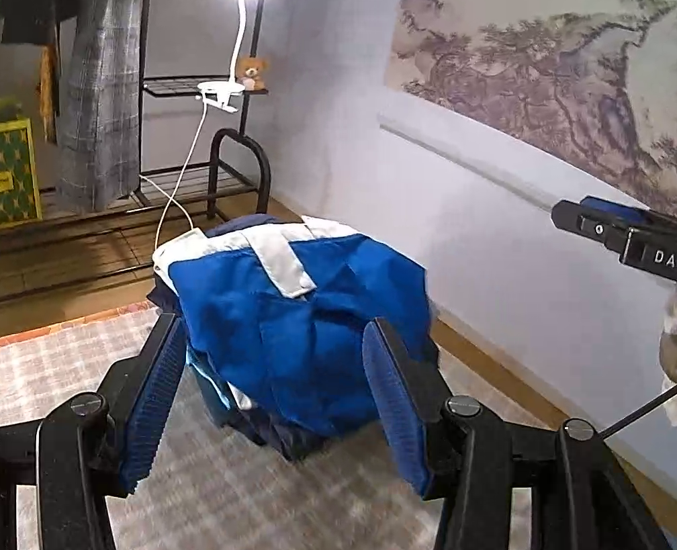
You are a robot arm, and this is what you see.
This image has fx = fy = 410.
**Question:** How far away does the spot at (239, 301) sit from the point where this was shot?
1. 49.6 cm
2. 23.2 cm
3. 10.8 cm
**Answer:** 1.

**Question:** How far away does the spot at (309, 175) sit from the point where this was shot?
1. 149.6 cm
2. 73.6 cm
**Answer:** 1.

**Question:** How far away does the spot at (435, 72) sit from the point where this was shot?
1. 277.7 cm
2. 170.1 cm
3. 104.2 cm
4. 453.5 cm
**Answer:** 3.

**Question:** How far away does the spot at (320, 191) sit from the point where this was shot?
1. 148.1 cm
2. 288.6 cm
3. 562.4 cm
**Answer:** 1.

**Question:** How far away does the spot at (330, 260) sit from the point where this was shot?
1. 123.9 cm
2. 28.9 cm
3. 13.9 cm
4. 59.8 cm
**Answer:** 4.

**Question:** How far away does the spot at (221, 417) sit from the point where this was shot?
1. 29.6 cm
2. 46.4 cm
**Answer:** 2.

